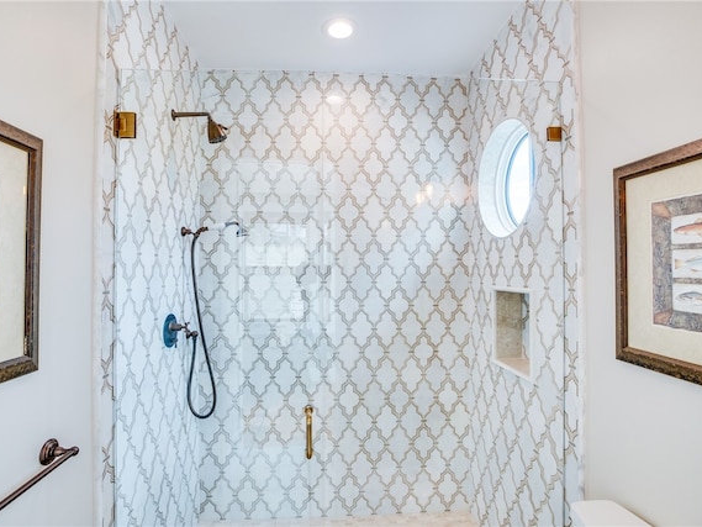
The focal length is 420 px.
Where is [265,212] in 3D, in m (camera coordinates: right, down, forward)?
(-0.40, -0.24, 1.94)

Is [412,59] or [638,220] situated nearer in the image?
[638,220]

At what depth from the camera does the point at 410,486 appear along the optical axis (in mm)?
2256

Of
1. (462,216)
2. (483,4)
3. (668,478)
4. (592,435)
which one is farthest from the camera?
(462,216)

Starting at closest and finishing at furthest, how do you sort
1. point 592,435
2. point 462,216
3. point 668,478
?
point 668,478
point 592,435
point 462,216

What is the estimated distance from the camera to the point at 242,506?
2.02 meters

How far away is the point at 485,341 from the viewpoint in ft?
7.19

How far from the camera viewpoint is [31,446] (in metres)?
1.10

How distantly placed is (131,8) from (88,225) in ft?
2.93

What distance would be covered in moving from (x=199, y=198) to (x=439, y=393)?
5.23 feet

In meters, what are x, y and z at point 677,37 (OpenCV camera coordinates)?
(0.84, -0.58, 1.10)

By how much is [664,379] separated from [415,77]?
1.94 m

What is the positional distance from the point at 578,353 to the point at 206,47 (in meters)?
2.29

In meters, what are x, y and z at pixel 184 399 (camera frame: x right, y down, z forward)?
(-0.78, 0.63, 1.93)

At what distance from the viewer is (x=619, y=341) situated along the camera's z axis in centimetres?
130

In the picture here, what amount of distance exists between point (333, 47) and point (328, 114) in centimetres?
36

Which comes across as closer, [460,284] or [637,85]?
[637,85]

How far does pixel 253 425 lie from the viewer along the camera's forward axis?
6.56 feet

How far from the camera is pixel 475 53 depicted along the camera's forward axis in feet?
7.54

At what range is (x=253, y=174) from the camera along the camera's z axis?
1964 mm

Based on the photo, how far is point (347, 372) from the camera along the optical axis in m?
2.16

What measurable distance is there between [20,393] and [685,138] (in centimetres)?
180

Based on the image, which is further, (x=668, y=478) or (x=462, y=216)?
(x=462, y=216)
